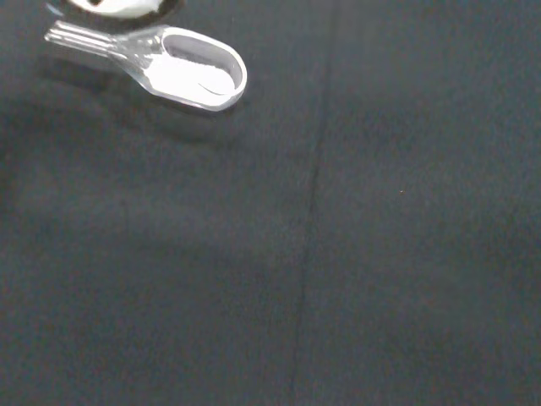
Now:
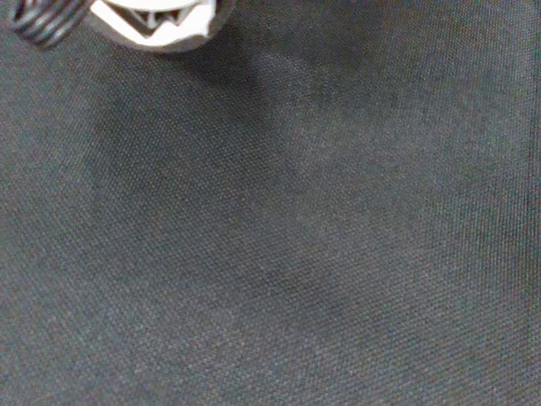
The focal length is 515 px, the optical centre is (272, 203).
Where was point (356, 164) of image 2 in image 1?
[237, 192]
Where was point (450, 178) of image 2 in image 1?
[279, 195]
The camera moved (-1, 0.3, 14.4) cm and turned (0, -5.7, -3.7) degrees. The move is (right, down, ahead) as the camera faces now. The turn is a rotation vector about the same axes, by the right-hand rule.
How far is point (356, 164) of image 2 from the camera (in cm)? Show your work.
Match in image 1: (237, 192)
Lens distortion: small
Corrected for the turn = (237, 192) rotated by (0, 5.7, 3.7) degrees = (289, 191)
Parallax in x = 289 - 356 = -67 px
Pixels from centre = 289 - 272 = 17 px
Depth = (focal length × move right - pixels from centre × move ahead) / parallax = (515 × (-1) - 17 × 14.4) / (-67) = (-515 - 244.8) / (-67) = -759.8 / (-67) = 11.3 cm
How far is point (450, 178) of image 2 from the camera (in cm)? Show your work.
Match in image 1: (279, 195)
Lens distortion: small
Corrected for the turn = (279, 195) rotated by (0, 5.7, 3.7) degrees = (331, 197)
Parallax in x = 331 - 450 = -119 px
Pixels from centre = 331 - 272 = 59 px
Depth = (focal length × move right - pixels from centre × move ahead) / parallax = (515 × (-1) - 59 × 14.4) / (-119) = (-515 - 849.6) / (-119) = -1364.6 / (-119) = 11.5 cm
